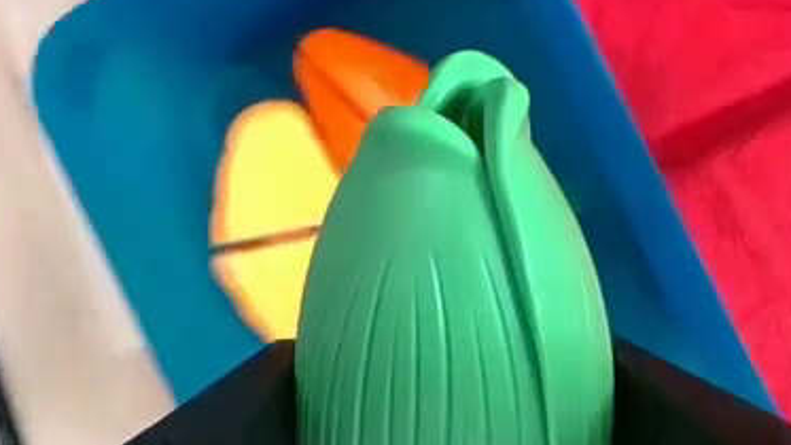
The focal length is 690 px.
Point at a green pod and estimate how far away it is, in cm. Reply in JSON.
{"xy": [454, 354], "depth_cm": 7.8}
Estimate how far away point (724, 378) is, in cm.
16.2
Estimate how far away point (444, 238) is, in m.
0.077
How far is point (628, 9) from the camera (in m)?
0.198
